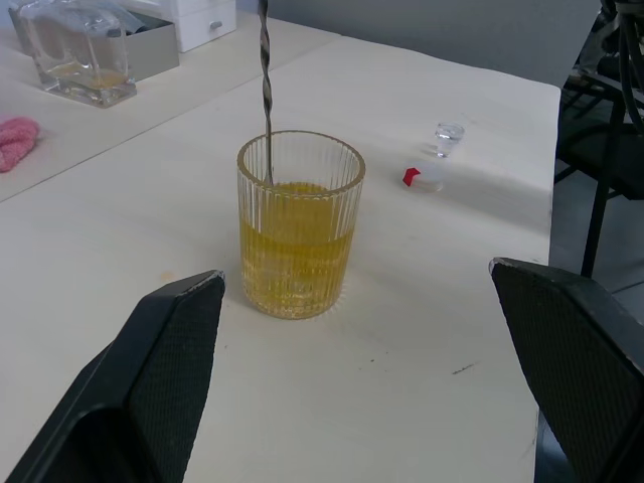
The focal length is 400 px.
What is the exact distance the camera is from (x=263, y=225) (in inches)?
8.10

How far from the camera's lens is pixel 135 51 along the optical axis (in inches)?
18.53

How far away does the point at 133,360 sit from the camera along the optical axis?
0.199 ft

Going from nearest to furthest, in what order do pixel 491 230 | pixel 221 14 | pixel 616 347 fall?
pixel 616 347 → pixel 491 230 → pixel 221 14

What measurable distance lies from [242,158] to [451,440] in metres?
0.18

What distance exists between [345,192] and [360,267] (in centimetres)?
10.0

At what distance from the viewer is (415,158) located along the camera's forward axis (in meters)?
0.41

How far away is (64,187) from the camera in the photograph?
0.32 m

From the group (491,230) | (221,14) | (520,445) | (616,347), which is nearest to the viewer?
(616,347)

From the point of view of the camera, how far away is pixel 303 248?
211mm

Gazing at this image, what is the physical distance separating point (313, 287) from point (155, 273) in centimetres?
11.0

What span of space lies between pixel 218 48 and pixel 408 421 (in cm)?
59.6

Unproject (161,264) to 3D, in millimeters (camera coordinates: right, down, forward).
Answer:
(-109, 15, 269)

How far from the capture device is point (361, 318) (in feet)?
0.83

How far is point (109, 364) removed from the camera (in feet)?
0.20

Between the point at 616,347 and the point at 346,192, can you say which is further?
the point at 346,192

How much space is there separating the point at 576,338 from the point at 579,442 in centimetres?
1.8

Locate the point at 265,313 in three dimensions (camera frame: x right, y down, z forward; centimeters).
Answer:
(-3.6, 4.5, 25.0)

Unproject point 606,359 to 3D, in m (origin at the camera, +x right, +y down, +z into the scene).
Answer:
(0.045, 0.018, 0.062)

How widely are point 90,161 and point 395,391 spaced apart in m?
0.32

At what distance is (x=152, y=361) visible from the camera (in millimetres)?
62

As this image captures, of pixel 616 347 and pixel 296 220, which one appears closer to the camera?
pixel 616 347

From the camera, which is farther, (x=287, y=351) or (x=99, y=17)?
(x=99, y=17)
